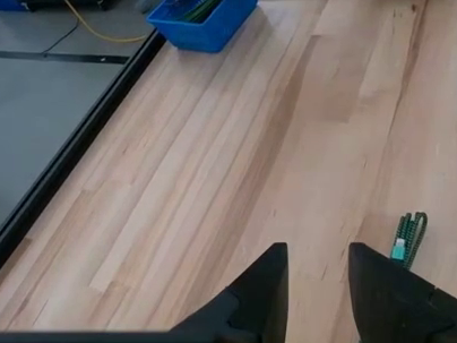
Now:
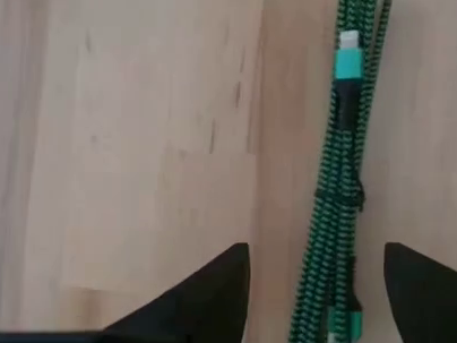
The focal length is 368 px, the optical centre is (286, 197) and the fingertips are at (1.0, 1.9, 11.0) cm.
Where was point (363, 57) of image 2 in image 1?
[405, 251]
